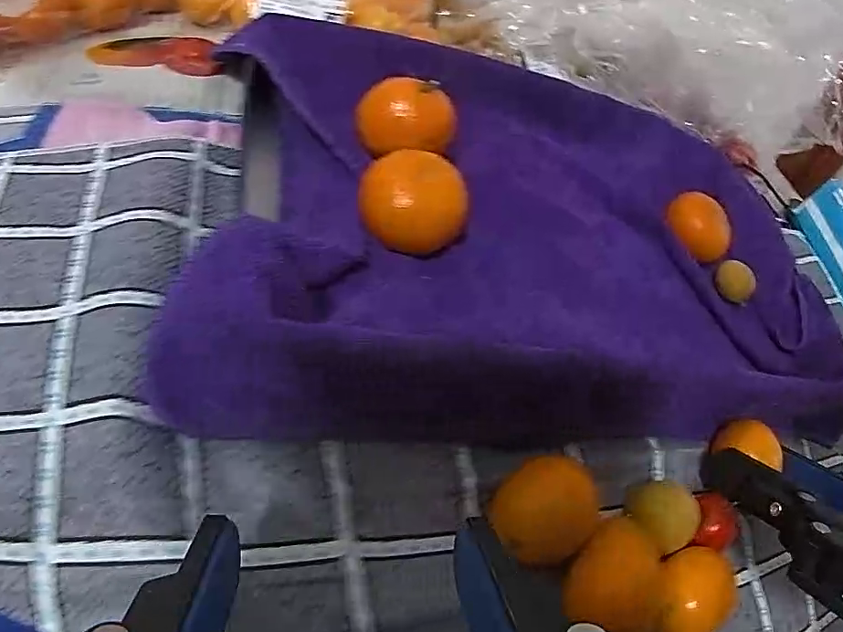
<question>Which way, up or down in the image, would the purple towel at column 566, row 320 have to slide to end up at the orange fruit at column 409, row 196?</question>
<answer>up</answer>
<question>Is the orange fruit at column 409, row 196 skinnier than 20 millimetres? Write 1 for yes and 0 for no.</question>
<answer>0</answer>
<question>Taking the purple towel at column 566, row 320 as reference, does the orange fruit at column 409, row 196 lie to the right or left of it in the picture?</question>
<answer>left</answer>
